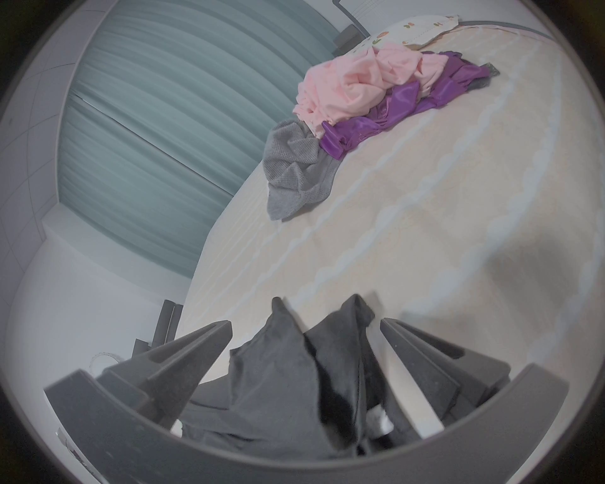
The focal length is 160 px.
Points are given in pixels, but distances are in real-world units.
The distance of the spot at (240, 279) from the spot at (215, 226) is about 105.4 cm.
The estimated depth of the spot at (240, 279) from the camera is 33.0 cm.
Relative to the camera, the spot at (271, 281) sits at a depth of 24.0 cm.
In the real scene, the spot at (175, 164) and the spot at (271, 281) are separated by 163.9 cm, point to point.
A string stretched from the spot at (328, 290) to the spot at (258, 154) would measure 143.4 cm.
